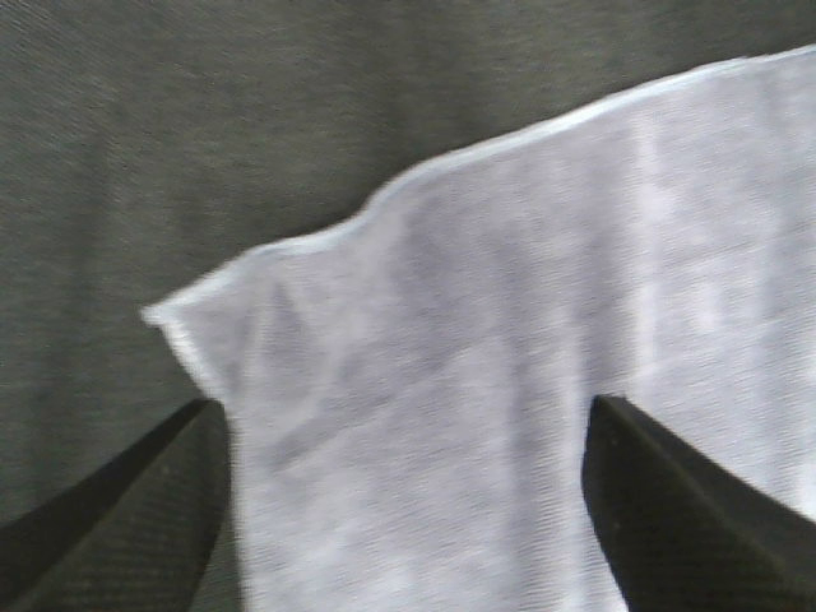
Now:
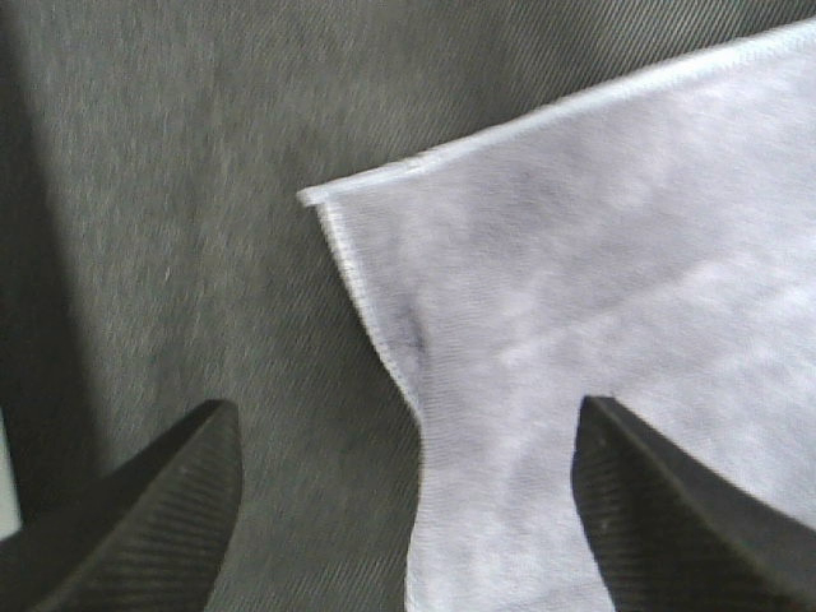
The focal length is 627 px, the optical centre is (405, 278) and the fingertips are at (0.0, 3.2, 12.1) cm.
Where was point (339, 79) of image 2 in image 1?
[243, 133]
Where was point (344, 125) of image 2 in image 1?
[248, 178]
